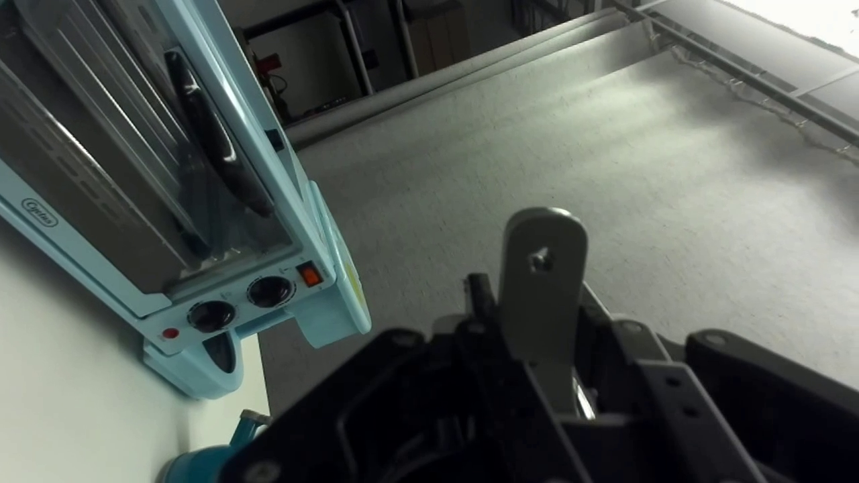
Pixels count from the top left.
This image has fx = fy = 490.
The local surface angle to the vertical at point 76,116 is 45°.
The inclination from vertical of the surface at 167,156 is 76°.
